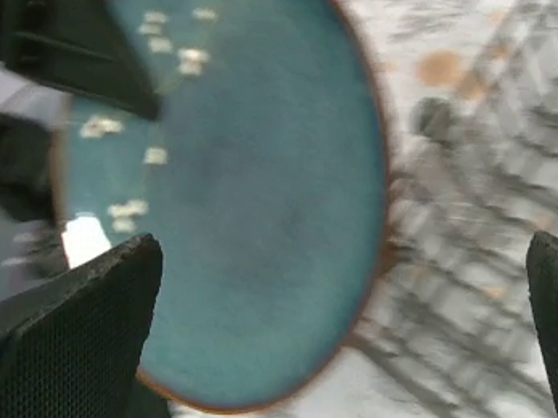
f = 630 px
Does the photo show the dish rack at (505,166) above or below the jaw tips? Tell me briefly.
In the photo, the dish rack at (505,166) is above the jaw tips.
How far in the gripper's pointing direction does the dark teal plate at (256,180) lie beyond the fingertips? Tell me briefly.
Around 0.09 m forward.
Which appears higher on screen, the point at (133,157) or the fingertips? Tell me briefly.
The point at (133,157) is higher in the image.
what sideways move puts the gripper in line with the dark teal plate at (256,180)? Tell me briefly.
Approximately 0.04 m to the left.
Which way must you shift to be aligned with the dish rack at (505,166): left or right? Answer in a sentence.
Pretty sure it's right.
